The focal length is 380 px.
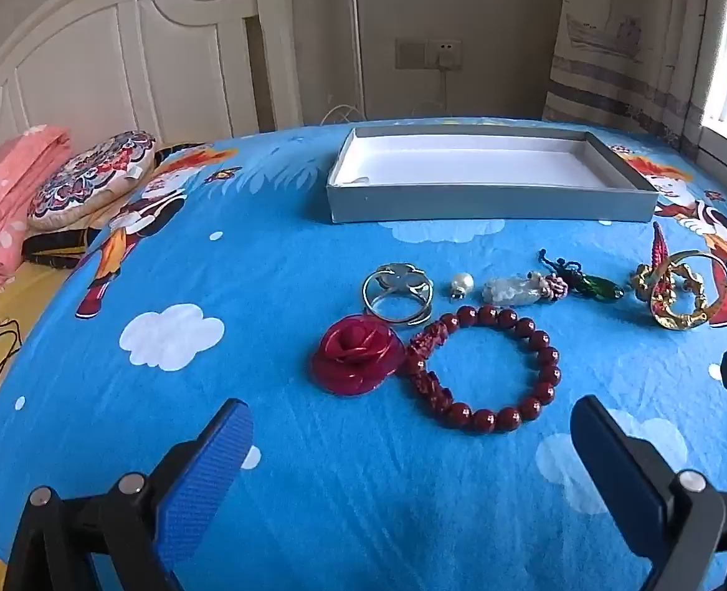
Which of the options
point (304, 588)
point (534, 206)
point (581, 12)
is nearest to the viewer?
point (304, 588)

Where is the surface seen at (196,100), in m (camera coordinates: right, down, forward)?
(-0.484, -0.537, 0.906)

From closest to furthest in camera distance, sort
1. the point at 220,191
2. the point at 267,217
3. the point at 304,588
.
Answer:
the point at 304,588
the point at 267,217
the point at 220,191

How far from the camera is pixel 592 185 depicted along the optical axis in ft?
1.091

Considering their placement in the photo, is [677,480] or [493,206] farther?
[493,206]

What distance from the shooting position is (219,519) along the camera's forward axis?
14.4 centimetres

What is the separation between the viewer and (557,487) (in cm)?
13.7

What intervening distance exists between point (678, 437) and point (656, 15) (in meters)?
0.734

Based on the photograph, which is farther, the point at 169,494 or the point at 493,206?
the point at 493,206

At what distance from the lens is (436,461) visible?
0.515 ft

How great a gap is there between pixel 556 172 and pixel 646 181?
104 millimetres

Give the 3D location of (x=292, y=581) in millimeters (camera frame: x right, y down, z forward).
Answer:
(-33, 114, 122)

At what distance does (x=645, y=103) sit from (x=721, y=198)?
0.337 metres

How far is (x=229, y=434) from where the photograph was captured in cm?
9.8

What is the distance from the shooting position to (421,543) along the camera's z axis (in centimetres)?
13.0

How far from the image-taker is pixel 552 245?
0.264 m

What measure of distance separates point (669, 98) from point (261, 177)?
2.107ft

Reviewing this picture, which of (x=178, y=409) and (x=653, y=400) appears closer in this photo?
(x=653, y=400)

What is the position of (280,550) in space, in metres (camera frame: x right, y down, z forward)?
(-0.038, 0.105, 0.133)

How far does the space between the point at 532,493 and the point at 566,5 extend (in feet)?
2.903

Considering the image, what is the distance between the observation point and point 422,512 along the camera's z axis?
0.140 meters

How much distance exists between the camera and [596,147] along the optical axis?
364 mm

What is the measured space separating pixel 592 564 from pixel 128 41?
1322 millimetres
